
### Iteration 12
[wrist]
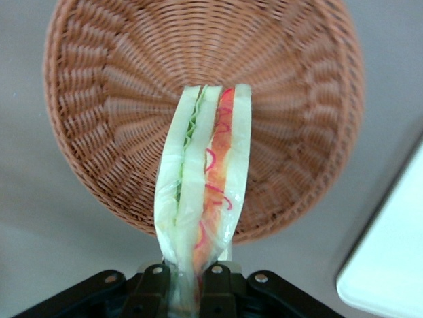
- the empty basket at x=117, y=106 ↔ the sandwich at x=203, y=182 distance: 197 mm

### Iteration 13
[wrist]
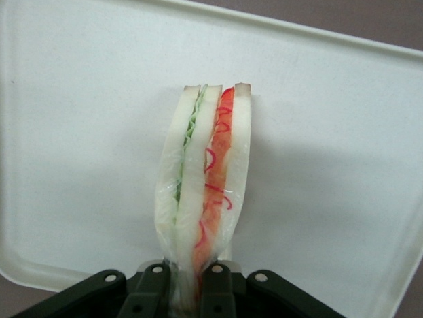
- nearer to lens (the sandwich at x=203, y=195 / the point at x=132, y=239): The sandwich at x=203, y=195
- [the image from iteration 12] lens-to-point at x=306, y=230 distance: 327 mm

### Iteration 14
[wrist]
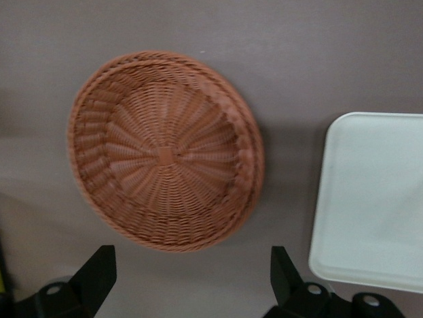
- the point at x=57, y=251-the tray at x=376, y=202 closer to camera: The tray at x=376, y=202
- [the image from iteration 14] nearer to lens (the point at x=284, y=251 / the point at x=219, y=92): The point at x=284, y=251
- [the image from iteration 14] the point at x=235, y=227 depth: 371 mm
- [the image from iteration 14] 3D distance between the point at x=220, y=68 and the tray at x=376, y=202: 294 mm
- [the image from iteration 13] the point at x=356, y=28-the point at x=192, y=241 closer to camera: The point at x=192, y=241
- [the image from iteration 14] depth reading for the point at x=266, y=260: 441 mm
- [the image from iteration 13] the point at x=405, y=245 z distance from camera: 230 mm
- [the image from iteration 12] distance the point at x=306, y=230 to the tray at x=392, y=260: 112 mm
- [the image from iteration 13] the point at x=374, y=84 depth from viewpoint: 199 mm
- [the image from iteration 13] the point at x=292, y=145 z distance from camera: 215 mm
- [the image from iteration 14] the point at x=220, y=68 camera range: 370 mm
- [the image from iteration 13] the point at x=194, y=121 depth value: 151 mm
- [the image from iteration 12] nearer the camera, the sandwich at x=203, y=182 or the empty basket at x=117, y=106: The sandwich
